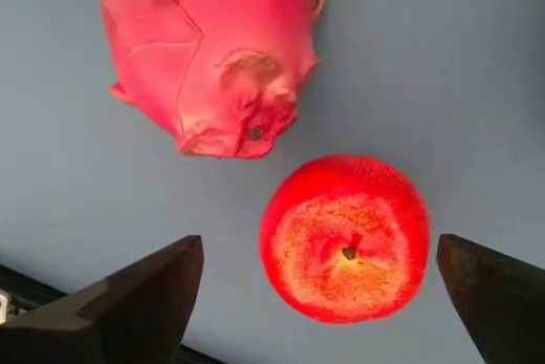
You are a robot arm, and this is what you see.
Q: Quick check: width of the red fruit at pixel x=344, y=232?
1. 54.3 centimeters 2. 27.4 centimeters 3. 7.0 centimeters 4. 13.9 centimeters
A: 3. 7.0 centimeters
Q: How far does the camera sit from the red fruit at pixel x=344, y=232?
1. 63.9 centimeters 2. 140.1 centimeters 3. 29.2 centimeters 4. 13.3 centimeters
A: 4. 13.3 centimeters
